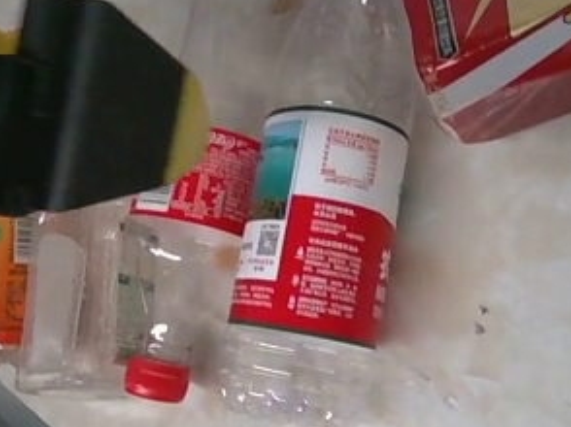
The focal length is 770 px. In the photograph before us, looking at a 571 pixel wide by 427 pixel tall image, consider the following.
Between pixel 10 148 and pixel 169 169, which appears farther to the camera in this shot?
pixel 169 169

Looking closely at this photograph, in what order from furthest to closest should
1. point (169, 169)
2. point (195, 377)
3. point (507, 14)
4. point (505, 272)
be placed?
point (195, 377)
point (505, 272)
point (507, 14)
point (169, 169)

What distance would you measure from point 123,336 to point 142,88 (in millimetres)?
173

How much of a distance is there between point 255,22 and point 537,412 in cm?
24.9

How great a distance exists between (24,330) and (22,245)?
54mm

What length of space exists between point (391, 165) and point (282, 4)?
0.478ft

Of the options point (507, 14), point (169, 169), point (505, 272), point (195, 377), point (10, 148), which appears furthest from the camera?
point (195, 377)

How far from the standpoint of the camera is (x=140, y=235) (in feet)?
1.16

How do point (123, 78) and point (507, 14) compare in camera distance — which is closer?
point (123, 78)

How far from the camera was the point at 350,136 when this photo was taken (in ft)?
1.00

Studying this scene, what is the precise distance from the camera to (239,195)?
13.51 inches

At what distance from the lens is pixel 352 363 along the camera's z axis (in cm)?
30.4

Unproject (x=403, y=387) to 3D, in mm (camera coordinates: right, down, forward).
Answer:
(49, 74, 325)

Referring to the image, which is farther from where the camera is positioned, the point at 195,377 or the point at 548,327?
the point at 195,377

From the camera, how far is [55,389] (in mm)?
366

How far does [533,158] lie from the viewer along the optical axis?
32.2 cm

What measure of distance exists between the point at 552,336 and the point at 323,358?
0.09m

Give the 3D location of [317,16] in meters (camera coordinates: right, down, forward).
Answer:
(0.015, -0.094, 0.368)

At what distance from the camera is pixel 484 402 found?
1.004 ft

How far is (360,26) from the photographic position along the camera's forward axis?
1.182 ft

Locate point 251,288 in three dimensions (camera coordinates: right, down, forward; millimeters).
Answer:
(-14, 30, 302)

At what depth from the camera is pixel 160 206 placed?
0.34 metres

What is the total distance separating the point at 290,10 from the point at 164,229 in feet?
0.48
